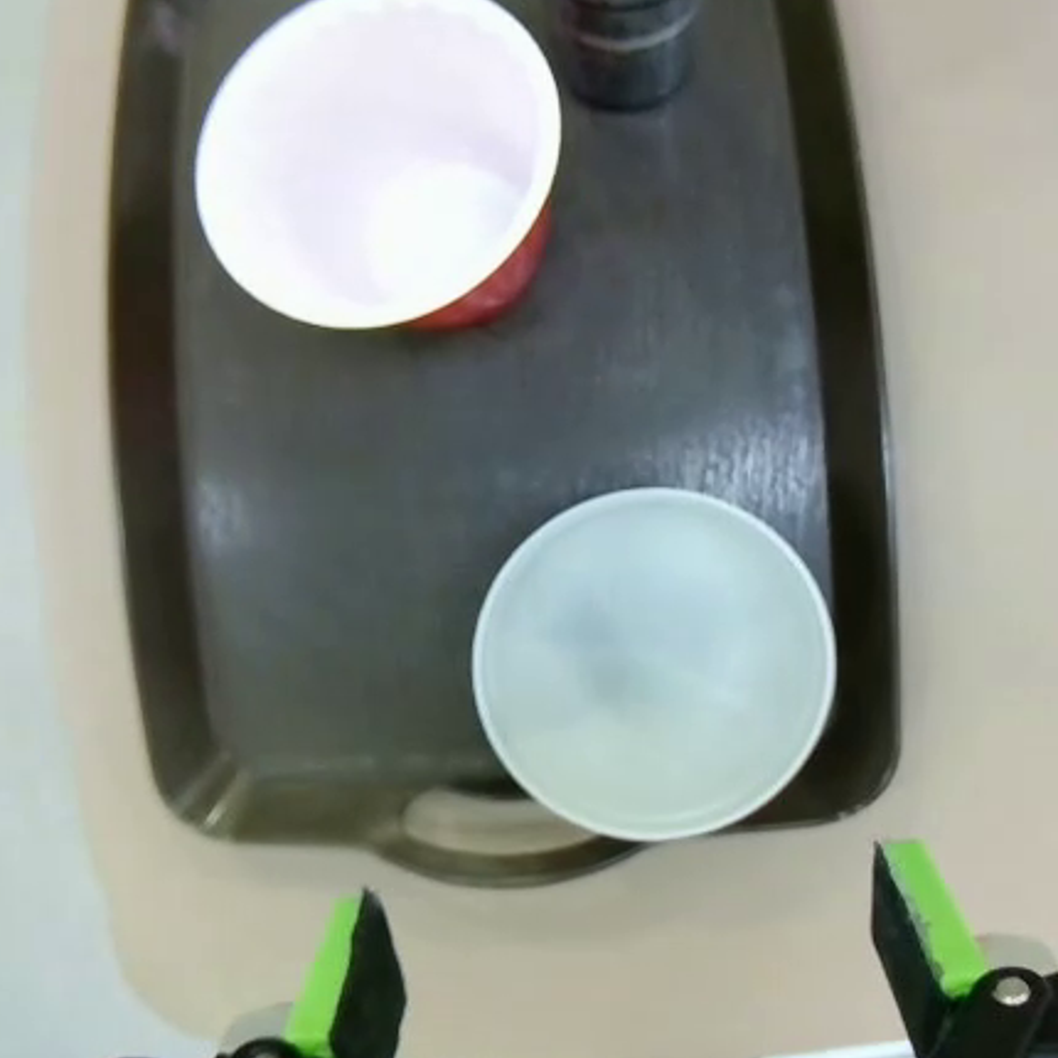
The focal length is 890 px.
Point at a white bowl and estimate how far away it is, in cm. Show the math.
Pixel: (653, 665)
Opposite edges: (473, 665), (835, 665)
Size in the image = 835 - 473 = 362 px
True size ≈ 13.3 cm
Depth = focal length × true size / size in the image = 890 × 13.3 / 362 = 32.7 cm
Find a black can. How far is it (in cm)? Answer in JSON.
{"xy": [626, 50], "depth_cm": 26.8}
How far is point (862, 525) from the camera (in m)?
0.321
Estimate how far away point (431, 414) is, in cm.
31.9
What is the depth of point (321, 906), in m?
0.344
